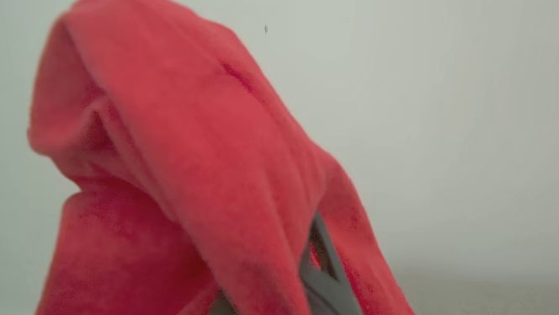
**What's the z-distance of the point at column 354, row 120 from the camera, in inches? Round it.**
I'd estimate 22 inches.

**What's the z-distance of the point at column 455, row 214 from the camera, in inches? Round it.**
I'd estimate 23 inches.

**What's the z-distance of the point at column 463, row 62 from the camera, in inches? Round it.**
I'd estimate 21 inches.

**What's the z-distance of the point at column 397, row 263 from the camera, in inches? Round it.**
I'd estimate 24 inches.

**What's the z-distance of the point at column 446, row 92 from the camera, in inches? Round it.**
I'd estimate 21 inches.

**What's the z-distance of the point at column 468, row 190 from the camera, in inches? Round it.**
I'd estimate 23 inches.

